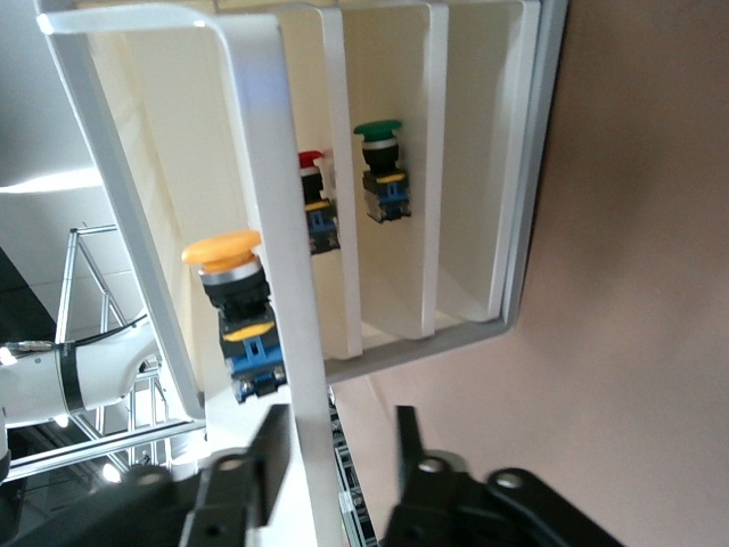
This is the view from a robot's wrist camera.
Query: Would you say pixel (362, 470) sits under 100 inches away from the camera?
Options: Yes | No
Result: Yes
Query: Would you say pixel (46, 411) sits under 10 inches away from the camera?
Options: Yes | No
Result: No
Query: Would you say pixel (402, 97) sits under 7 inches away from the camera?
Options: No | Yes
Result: No
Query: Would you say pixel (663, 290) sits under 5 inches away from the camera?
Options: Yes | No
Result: No
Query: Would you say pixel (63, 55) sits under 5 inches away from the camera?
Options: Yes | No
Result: No
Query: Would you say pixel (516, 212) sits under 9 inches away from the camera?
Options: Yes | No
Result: No
